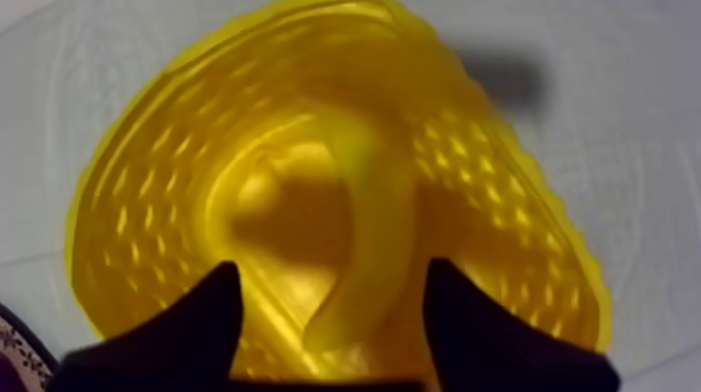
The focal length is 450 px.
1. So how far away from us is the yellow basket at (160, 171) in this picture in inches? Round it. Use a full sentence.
The camera depth at the yellow basket at (160, 171) is 8 inches.
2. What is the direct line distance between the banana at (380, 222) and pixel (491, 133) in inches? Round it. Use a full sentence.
Taking depth into account, the banana at (380, 222) and pixel (491, 133) are 4 inches apart.
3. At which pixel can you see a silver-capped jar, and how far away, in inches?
I don't see a silver-capped jar.
